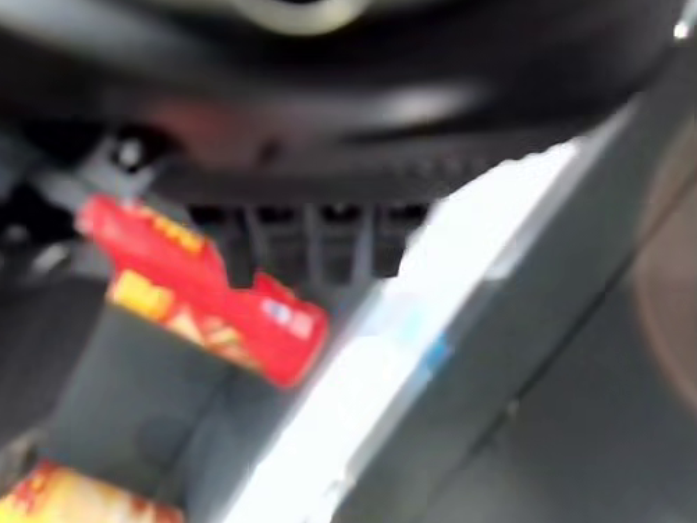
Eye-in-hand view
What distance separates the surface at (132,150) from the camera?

The depth is 53 millimeters.

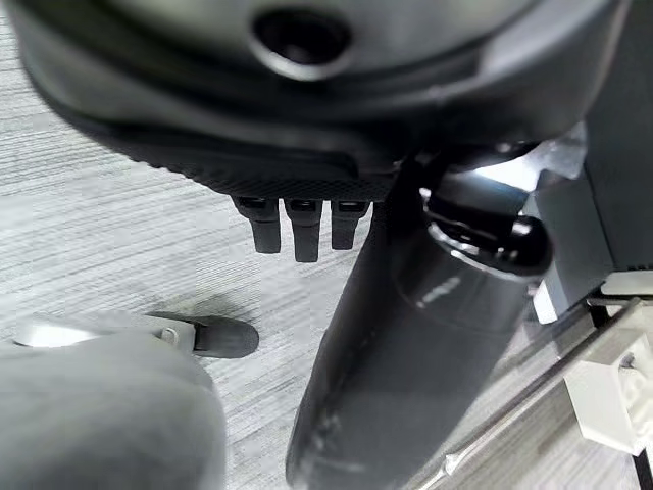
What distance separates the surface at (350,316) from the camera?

The depth is 94 millimeters.

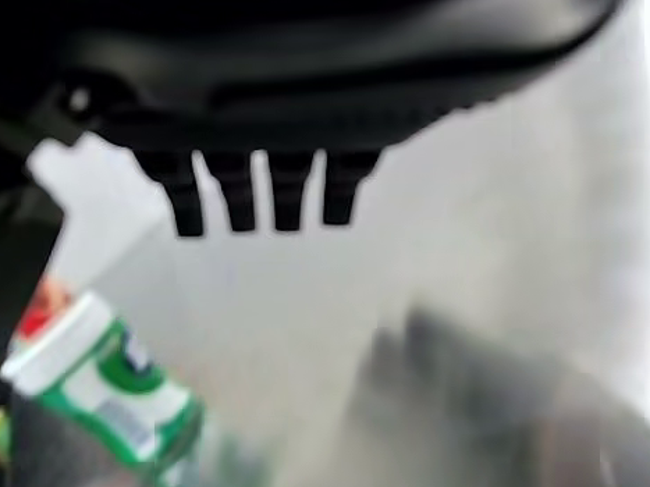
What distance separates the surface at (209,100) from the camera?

The depth is 59 millimeters.

